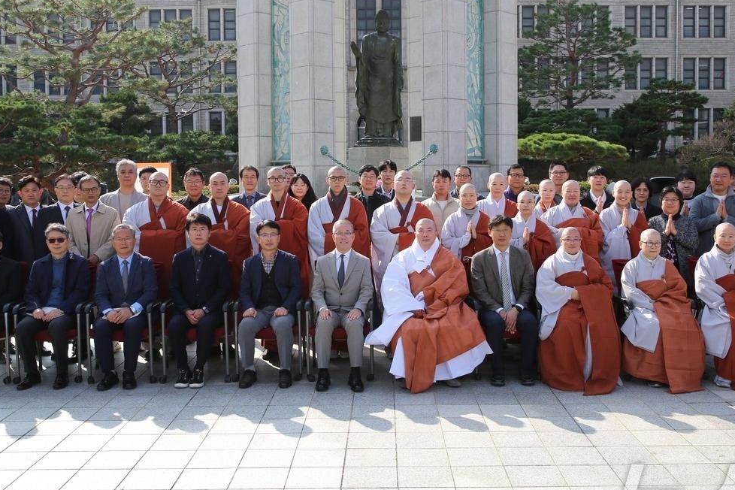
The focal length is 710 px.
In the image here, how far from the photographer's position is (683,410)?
5.96 metres

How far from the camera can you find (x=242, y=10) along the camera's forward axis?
46.9 feet

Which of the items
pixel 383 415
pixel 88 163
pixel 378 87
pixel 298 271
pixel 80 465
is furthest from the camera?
pixel 88 163

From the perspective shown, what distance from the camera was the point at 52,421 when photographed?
595cm

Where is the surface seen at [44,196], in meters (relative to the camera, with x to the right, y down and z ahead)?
(-6.45, -0.98, 14.22)

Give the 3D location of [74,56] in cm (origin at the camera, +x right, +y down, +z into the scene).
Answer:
(-1295, -832, 3111)

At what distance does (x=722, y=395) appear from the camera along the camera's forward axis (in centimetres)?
635

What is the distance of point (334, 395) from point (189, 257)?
2.02 metres

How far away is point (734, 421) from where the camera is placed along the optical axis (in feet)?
18.6

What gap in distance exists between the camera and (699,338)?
21.5 ft

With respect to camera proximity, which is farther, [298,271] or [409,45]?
[409,45]

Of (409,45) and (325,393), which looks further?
(409,45)

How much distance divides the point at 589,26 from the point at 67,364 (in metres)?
37.8

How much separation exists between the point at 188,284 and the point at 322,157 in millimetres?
6832

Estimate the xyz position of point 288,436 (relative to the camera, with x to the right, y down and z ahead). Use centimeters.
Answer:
(-60, 147, 550)

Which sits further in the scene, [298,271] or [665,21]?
[665,21]

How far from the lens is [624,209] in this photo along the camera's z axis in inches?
302

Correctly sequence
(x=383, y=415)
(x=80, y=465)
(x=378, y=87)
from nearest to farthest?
(x=80, y=465), (x=383, y=415), (x=378, y=87)

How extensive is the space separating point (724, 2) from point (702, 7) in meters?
1.49

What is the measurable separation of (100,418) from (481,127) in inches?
396

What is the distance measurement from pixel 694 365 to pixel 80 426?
5368mm

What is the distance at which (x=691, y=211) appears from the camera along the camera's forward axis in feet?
25.1

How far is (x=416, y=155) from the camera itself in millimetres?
13756
